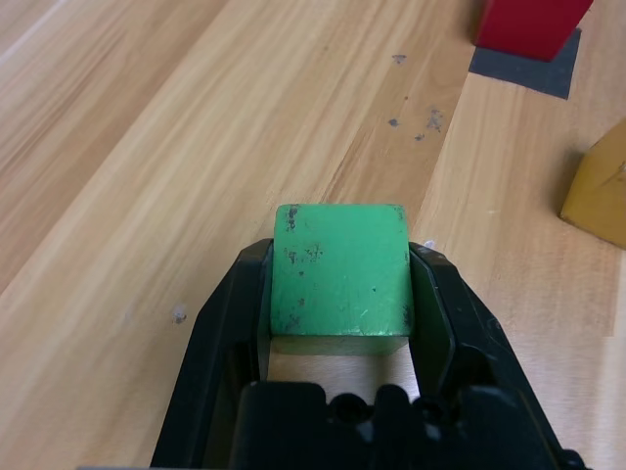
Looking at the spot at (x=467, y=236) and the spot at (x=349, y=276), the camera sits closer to the spot at (x=349, y=276).
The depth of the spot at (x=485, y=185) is 16.4 centimetres.
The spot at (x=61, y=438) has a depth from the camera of 12.6 centimetres.
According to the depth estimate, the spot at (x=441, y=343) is 8.4 centimetres from the camera.
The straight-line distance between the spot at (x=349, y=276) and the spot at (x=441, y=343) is 3.1 centimetres.
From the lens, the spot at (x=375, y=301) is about 10.3 centimetres away.
